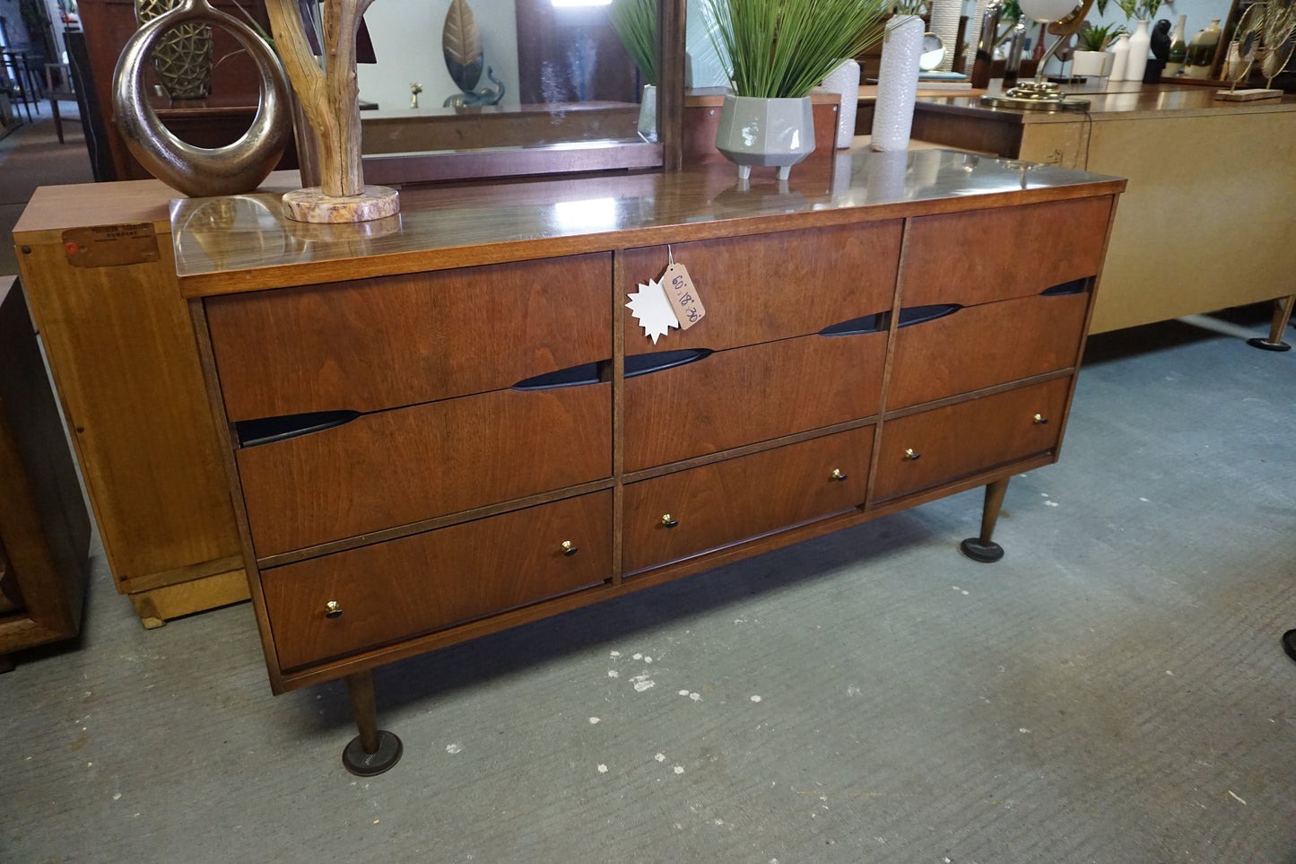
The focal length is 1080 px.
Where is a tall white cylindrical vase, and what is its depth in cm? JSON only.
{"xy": [897, 83], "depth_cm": 216.3}
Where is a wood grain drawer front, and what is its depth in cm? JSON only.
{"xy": [407, 335], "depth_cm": 134.8}
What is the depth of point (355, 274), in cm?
128.4
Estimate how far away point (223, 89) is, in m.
2.538
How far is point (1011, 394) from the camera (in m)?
1.954
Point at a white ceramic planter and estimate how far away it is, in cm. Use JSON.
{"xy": [765, 133], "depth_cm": 175.7}
